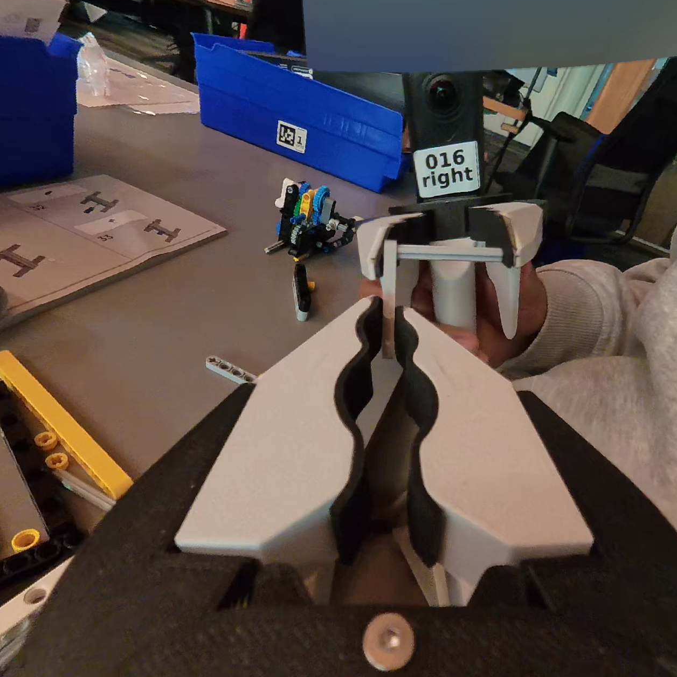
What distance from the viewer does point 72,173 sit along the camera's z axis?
41.3cm

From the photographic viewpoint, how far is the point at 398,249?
14.8cm

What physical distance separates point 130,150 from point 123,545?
51.2 centimetres

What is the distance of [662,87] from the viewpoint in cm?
125.5

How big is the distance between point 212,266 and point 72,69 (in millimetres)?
178

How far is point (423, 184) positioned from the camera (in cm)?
27.2

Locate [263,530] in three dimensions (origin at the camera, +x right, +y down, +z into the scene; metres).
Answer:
(-0.011, 0.029, 0.068)

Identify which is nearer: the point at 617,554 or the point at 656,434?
the point at 617,554

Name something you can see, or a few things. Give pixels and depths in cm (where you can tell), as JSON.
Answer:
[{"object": "thin grey beam", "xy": [387, 323]}, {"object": "black beam", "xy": [24, 449], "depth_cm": 19.4}, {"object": "open instruction booklet", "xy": [46, 242], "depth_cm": 31.5}, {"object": "yellow beam", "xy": [57, 425], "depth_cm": 20.1}, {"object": "grey axle", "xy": [450, 254], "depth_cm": 14.0}, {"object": "small colourful part-built model", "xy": [307, 220], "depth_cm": 39.7}]

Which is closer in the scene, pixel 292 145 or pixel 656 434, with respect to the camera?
pixel 656 434

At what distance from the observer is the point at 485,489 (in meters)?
0.070

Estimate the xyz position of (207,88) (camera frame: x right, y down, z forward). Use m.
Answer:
(-0.162, -0.322, 0.596)

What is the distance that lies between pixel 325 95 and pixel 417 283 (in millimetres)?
390

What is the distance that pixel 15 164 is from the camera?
1.192 ft

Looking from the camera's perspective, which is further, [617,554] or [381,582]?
[381,582]

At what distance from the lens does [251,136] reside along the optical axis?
2.002 feet

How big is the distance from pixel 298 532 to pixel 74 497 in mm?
156

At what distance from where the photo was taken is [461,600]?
169 mm
